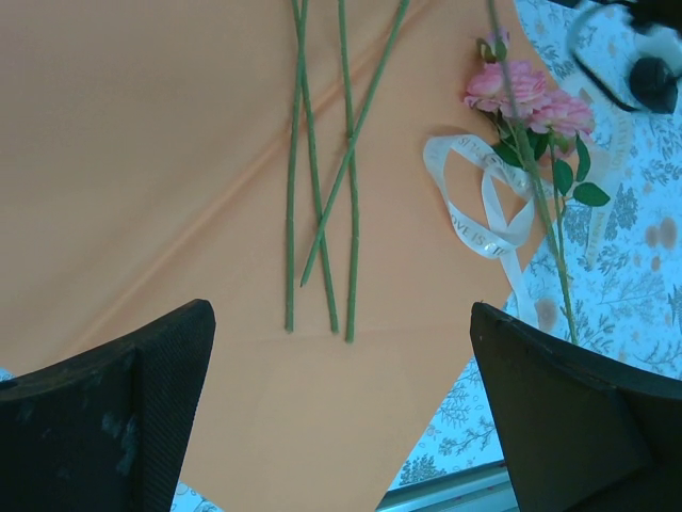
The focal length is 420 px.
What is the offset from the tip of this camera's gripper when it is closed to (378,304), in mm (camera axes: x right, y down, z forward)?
(37, 24, 228)

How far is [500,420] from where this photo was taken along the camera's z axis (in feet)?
0.39

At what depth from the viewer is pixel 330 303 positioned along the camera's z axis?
356 mm

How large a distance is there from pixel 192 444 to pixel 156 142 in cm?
22.2

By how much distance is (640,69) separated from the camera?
0.55 meters

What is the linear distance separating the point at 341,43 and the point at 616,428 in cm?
37.1

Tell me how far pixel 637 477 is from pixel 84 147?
32.6cm

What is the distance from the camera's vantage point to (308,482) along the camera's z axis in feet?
1.13

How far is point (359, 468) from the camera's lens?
1.194 ft

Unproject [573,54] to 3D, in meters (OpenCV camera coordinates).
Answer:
(0.293, -0.250, 0.511)

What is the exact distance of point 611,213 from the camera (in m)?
0.53

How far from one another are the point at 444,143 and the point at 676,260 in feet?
1.44

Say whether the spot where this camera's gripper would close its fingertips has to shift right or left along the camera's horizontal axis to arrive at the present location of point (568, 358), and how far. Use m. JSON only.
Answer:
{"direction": "right", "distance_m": 0.049}

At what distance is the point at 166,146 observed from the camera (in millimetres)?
304

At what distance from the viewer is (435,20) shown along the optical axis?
0.42m

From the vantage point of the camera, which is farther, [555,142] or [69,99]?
[555,142]

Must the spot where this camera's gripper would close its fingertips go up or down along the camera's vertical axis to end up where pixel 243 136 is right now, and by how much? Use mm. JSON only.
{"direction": "up", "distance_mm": 114}

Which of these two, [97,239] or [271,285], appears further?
[271,285]

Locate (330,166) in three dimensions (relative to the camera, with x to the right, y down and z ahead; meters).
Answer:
(-0.005, -0.078, 0.361)

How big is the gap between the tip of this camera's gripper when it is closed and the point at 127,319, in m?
0.20

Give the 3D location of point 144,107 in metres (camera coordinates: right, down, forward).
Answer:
(-0.139, -0.108, 0.298)

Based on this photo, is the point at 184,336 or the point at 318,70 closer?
the point at 184,336

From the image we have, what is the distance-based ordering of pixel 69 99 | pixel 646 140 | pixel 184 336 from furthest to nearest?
pixel 646 140 > pixel 69 99 > pixel 184 336

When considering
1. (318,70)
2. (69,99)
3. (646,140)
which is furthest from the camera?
(646,140)

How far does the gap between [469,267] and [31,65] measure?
39.3 cm

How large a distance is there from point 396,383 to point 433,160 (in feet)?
0.71

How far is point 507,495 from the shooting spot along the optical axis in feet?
1.44
